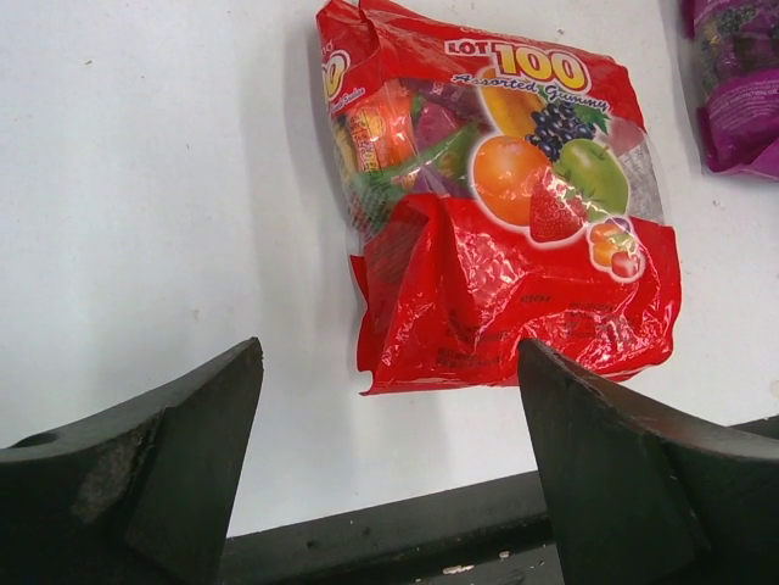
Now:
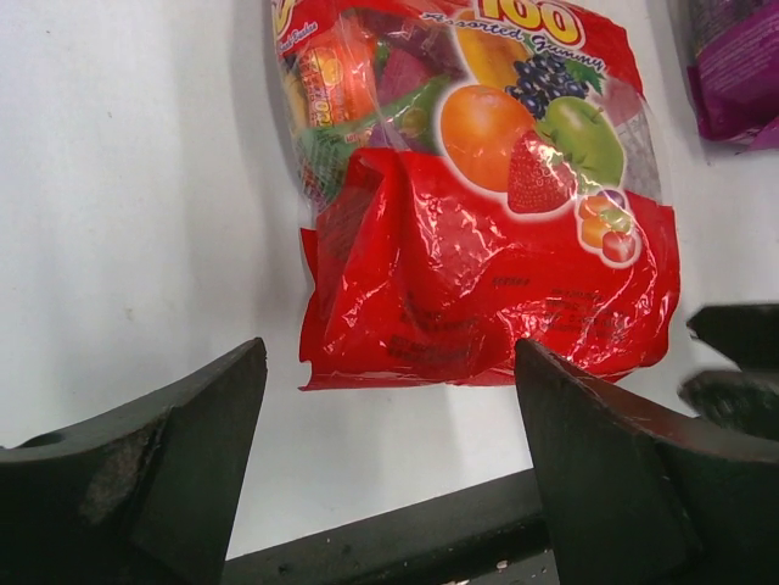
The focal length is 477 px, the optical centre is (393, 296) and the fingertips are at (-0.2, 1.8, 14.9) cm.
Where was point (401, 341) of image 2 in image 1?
[446, 352]
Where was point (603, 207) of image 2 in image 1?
[611, 232]
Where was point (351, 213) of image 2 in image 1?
[396, 244]
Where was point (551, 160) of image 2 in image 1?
[565, 195]
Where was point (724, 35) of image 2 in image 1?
[726, 83]
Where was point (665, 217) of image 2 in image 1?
[666, 236]
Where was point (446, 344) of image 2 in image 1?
[483, 353]
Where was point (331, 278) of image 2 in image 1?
[381, 298]
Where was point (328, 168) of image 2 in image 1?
[376, 207]
